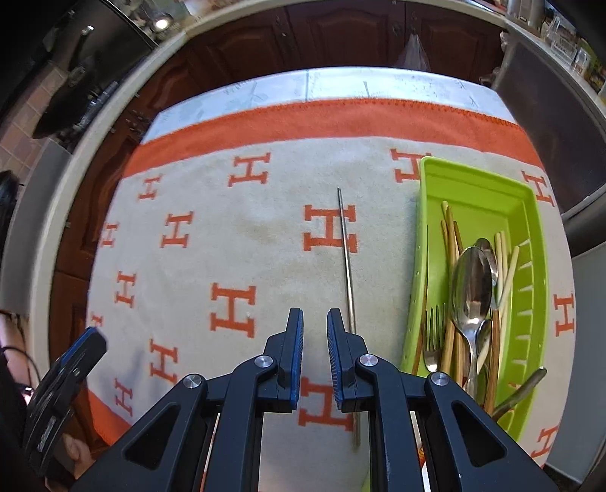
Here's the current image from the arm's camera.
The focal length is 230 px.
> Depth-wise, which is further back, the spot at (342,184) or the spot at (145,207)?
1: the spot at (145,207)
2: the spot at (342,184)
1
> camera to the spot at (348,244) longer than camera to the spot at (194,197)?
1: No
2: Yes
1
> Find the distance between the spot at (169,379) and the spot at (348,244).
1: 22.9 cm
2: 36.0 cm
1
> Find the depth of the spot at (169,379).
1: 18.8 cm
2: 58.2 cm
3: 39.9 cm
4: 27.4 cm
1
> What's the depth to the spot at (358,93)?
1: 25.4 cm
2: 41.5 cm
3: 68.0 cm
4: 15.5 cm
1
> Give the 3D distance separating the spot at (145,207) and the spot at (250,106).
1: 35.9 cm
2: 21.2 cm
2
